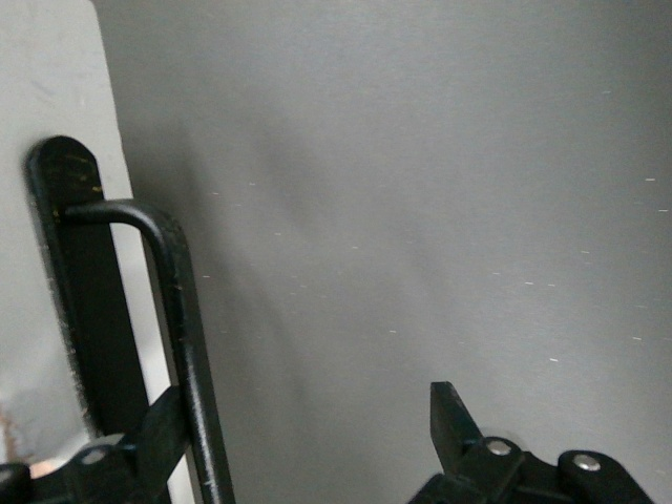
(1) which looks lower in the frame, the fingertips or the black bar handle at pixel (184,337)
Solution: the fingertips
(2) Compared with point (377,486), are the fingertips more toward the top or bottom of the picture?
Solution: top
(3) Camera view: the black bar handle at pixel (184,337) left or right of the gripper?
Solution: left
